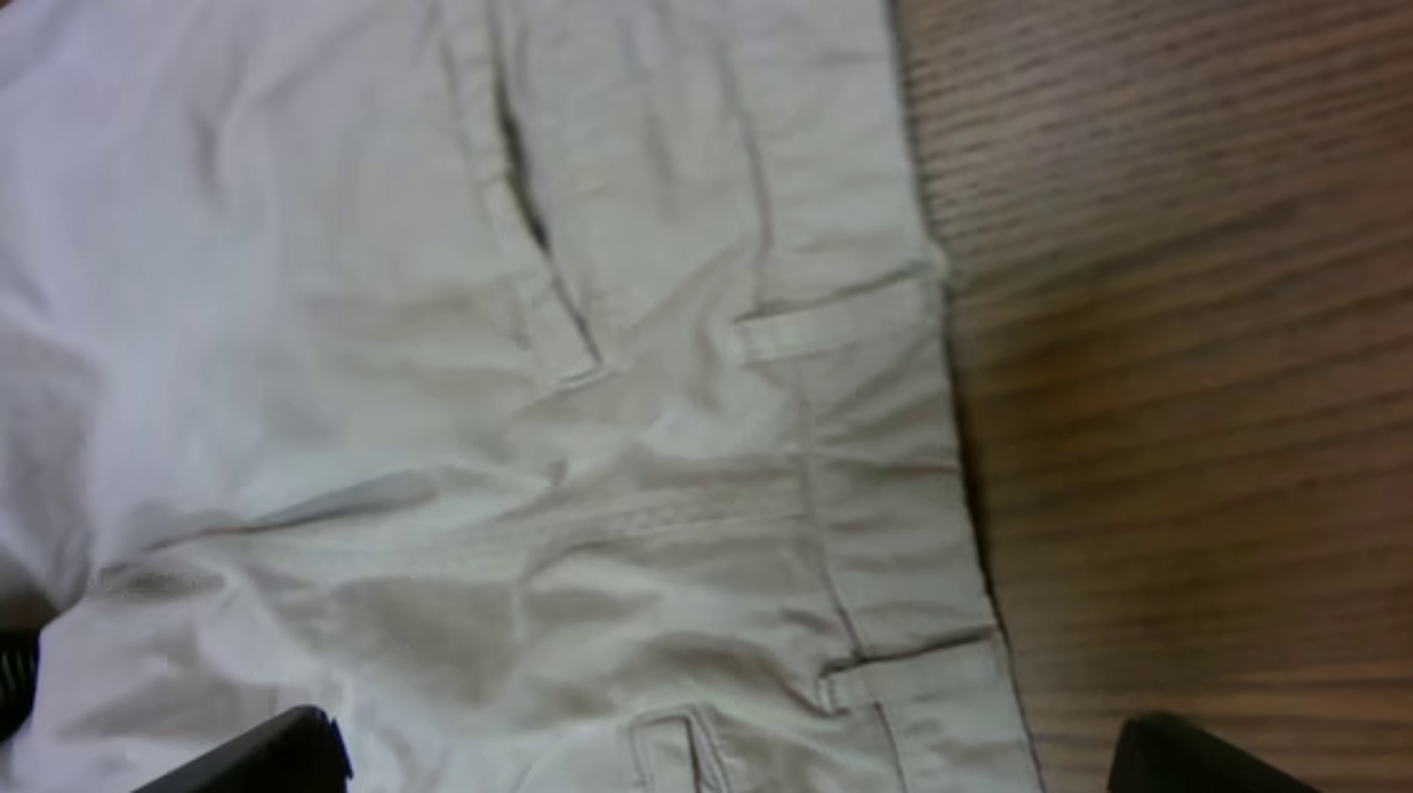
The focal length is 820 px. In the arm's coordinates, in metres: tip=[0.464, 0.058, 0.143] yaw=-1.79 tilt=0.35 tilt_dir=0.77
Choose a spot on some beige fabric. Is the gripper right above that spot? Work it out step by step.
Beige fabric: at (439, 378)
Going straight down, the gripper lands at: (882, 457)
Error right in the picture ≈ -0.147 m
Error up in the picture ≈ 0.015 m
Picture right, in the arm's axes = (cos(yaw), sin(yaw)) = (cos(-1.79), sin(-1.79)) = (-0.217, -0.976)
Picture up, in the arm's axes = (-sin(yaw), cos(yaw)) = (0.976, -0.217)
Move = error right × picture right + error up × picture up = -0.147 × (-0.217, -0.976) + 0.015 × (0.976, -0.217) = (0.047, 0.140) m
Goal = tip + move = (0.464, 0.058) + (0.047, 0.140) = (0.511, 0.198) m
Length of the move = √(0.047² + 0.140²) = 0.148 m
Lined up (within 0.02 m)? 0.148 ≥ 0.02, so no
